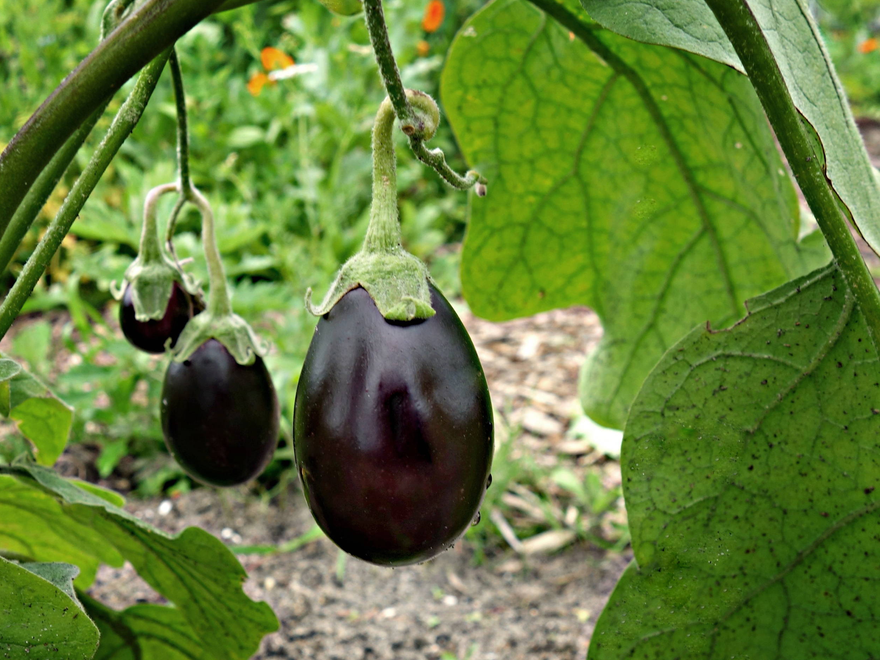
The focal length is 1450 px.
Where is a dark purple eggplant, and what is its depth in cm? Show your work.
Location: (393, 431)
Opposite edges: (365, 291), (399, 564)
Size in the image = √((399 − 365)² + (564 − 291)²) = 275 px
Real size ≈ 10.1 cm
Distance from the camera = focal length × real size ÷ size in the image = 1450 × 10.1 ÷ 275 = 53.3 cm
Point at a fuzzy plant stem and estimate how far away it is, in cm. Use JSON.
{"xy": [50, 239], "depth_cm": 61.4}
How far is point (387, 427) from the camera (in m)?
0.525
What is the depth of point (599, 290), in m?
0.908
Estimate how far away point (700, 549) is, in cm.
61.8
